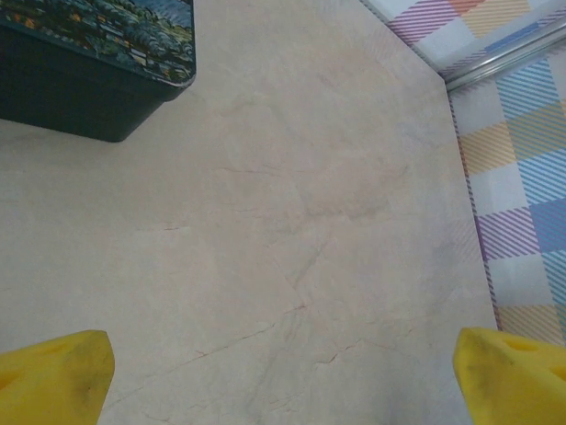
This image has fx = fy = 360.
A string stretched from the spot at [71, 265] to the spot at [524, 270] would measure 0.726 m.
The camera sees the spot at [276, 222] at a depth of 0.292 m.
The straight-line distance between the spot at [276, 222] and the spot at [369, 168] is 0.179 m.
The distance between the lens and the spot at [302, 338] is 0.283 m.
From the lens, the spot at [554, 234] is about 0.629 m away.
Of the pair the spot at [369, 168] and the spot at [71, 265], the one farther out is the spot at [369, 168].
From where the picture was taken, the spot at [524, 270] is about 0.653 m away.
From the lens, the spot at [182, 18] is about 0.172 m away.
